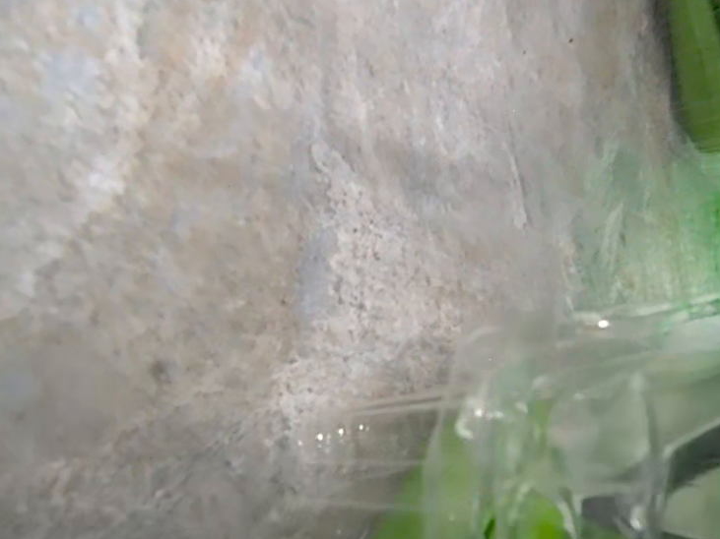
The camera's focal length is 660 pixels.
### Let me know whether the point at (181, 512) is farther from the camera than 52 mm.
Yes

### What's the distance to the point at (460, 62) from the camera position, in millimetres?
Around 187 mm.

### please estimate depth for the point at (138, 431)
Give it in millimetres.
Approximately 106 mm.

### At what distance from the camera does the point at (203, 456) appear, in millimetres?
That's 113 mm.

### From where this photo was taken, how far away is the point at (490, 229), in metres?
I'd say 0.186 m.

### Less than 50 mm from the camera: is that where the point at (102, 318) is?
No

